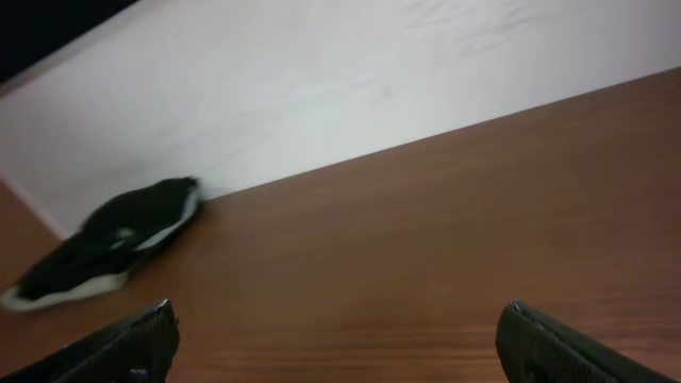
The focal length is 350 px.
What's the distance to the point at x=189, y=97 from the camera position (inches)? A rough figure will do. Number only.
26
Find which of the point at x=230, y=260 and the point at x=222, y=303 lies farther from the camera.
point at x=230, y=260
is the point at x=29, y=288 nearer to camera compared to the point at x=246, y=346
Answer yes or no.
no
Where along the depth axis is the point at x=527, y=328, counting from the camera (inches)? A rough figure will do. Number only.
3
